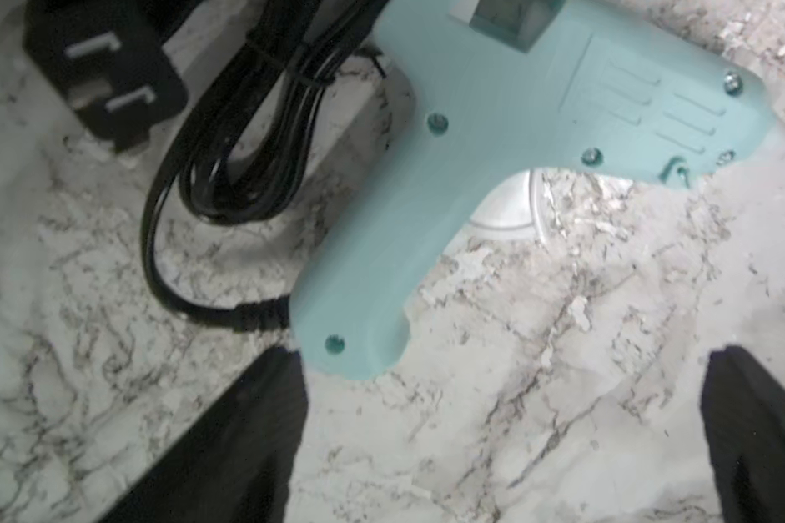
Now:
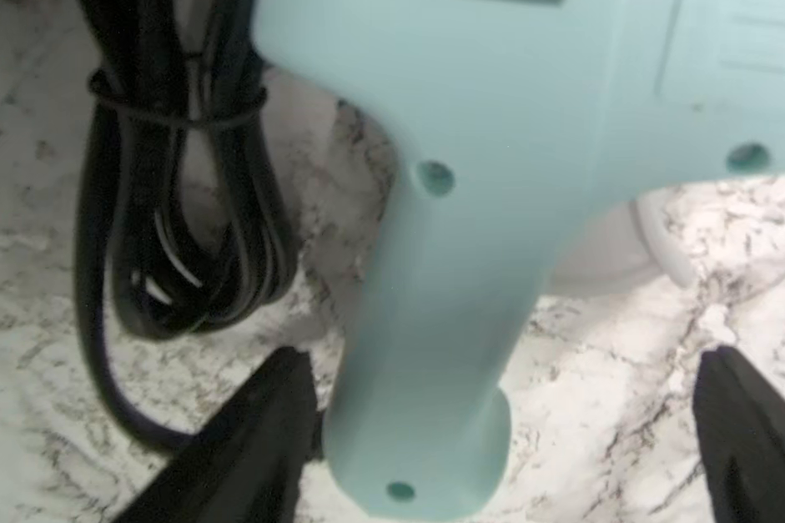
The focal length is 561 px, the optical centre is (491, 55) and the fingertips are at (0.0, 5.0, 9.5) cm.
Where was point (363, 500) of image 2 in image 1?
[308, 349]
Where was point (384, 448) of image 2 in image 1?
[334, 309]
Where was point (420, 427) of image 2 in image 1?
[362, 295]
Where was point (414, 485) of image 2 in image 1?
[345, 339]
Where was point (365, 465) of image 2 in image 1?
[317, 320]
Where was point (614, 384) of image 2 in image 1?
[504, 353]
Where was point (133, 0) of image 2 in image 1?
[301, 3]
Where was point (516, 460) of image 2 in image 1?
[419, 415]
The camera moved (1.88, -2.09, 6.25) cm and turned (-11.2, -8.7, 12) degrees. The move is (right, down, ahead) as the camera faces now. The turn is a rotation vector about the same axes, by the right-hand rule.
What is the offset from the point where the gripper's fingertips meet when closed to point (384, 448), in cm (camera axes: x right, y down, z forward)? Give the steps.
Match in image 1: (334, 309)
Lens distortion: small
With the camera's turn undone = (334, 309) rotated by (11.2, 8.7, -12) degrees = (470, 198)
Shift in y = 198 - 448 = -250 px
Pixels from centre = 198 - 55 = 143 px
Depth = (focal length × move down - pixels from centre × move ahead) / shift = (561 × (-2.09) - 143 × 6.25) / (-250) = (-1172.49 - 893.75) / (-250) = -2066.24 / (-250) = 8.3 cm
Right of the camera ≈ -1.6 cm
Down from the camera ≈ 5.4 cm
Offset = (right, down, depth) - fingertips = (-1.6, 5.4, 8.3) - (0.0, 5.0, 9.5) = (-1.6, 0.4, -1.2) cm
Is that point where the fingertips would close? yes
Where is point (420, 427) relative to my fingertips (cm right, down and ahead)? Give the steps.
Match in image 1: (362, 295)
Lens distortion: small
With the camera's turn undone = (362, 295) rotated by (11.2, 8.7, -12) degrees = (491, 183)
Shift in y = 183 - 427 = -244 px
Pixels from centre = 183 - 55 = 128 px
Depth = (focal length × move down - pixels from centre × move ahead) / shift = (561 × (-2.09) - 128 × 6.25) / (-244) = (-1172.49 - 800) / (-244) = -1972.49 / (-244) = 8.1 cm
Right of the camera ≈ -1.0 cm
Down from the camera ≈ 5.0 cm
Offset = (right, down, depth) - fingertips = (-1.0, 5.0, 8.1) - (0.0, 5.0, 9.5) = (-1.0, 0.0, -1.4) cm
Is that point where the fingertips would close? yes
